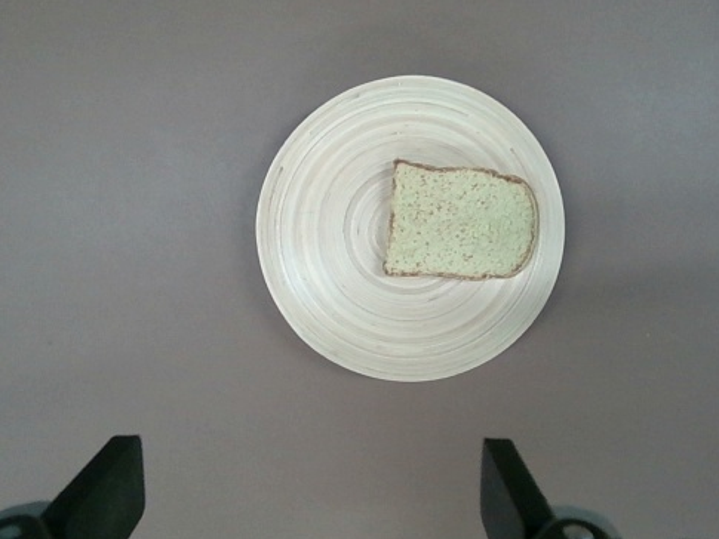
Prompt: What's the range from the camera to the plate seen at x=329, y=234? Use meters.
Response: Estimated at 0.599 m.

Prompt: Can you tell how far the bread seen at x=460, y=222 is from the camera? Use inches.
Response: Close to 22.5 in.

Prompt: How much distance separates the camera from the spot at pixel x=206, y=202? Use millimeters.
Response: 610 mm.

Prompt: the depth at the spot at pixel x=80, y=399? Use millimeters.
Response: That's 639 mm.

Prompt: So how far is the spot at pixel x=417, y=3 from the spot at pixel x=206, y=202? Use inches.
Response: Best guess: 11.8 in.

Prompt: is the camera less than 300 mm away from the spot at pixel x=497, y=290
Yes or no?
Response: No.

